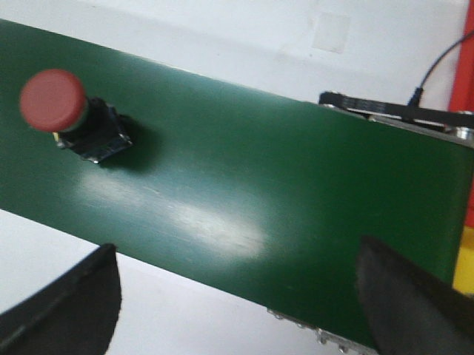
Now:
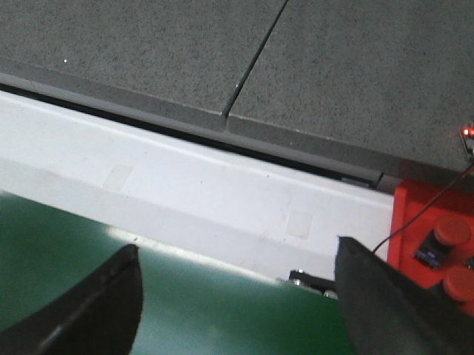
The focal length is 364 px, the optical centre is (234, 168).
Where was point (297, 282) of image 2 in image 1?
[330, 107]
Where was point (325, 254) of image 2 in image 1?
[365, 71]
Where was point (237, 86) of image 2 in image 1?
out of view
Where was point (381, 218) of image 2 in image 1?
[447, 17]
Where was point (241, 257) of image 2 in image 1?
[254, 82]
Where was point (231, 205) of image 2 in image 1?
[237, 12]
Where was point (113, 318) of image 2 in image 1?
on the gripper
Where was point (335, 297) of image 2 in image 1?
[386, 120]
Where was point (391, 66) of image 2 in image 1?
out of view
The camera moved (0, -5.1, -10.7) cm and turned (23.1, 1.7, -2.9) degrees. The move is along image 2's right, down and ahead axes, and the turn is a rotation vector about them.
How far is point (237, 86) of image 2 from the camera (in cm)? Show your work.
In image 1: out of view, so can't triangulate
Estimated depth ≈ 52.0 cm
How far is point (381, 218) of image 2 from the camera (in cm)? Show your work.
In image 1: (447, 17)
Lens distortion: small
Corrected for the turn = (447, 17) rotated by (-23.1, -1.7, 2.9) degrees = (422, 182)
Shift in x = 422 - 381 = 41 px
Pixels from centre = 422 - 234 = 188 px
Depth = (focal length × move right - pixels from centre × move ahead) / shift = (364 × 0 - 188 × (-10.7)) / 41 = (0 - (-2011.6)) / 41 = 2011.6 / 41 = 49.1 cm
